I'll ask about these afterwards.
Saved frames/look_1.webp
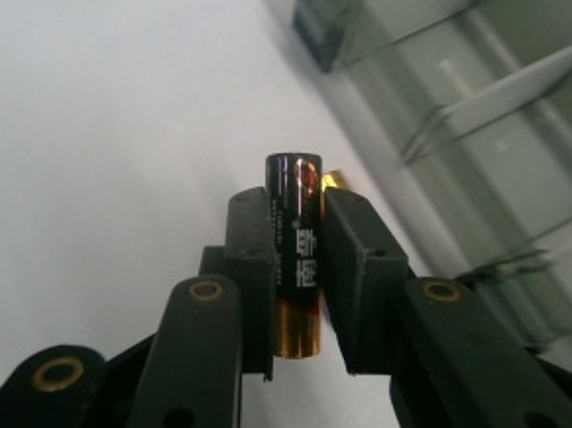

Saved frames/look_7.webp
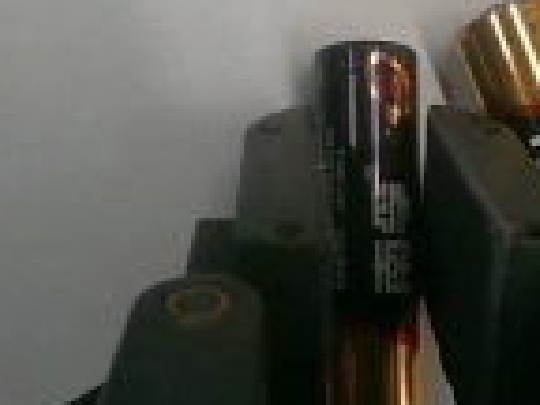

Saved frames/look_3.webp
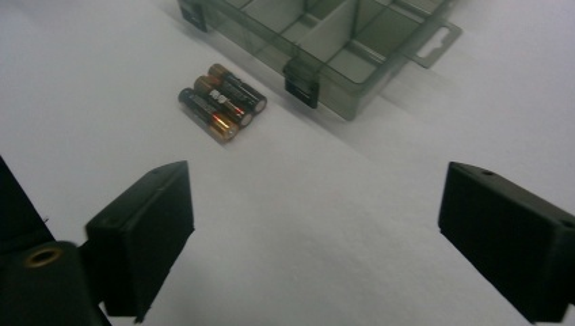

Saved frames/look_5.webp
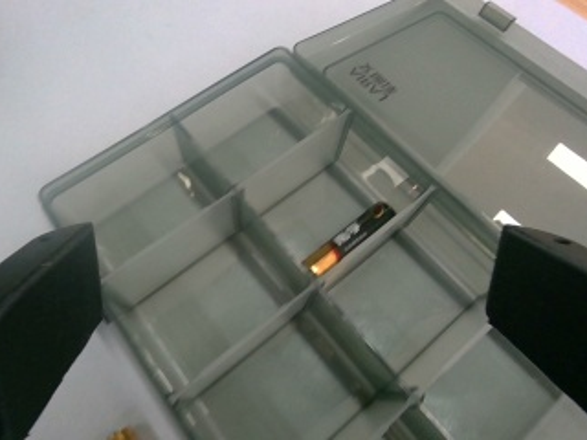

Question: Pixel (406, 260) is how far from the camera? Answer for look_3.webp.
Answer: 0.167 m

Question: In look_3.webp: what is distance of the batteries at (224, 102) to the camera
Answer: 0.201 m

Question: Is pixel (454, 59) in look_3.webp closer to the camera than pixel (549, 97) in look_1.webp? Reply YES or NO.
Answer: NO

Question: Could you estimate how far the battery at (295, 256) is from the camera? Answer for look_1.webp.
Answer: 0.102 m

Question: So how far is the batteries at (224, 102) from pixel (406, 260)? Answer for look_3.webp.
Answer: 0.150 m

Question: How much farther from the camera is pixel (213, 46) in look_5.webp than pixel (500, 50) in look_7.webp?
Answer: 0.134 m

